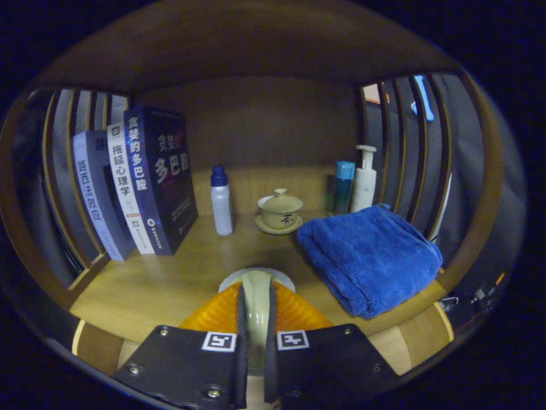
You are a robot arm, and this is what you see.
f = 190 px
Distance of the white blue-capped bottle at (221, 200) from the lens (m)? 0.299 m
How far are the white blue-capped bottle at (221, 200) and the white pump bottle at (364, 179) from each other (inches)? 10.8 in
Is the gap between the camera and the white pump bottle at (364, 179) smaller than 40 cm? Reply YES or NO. YES
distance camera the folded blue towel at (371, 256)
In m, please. 0.183 m
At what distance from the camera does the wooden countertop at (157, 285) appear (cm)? 19.6 cm
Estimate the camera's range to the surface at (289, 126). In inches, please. 14.2 in
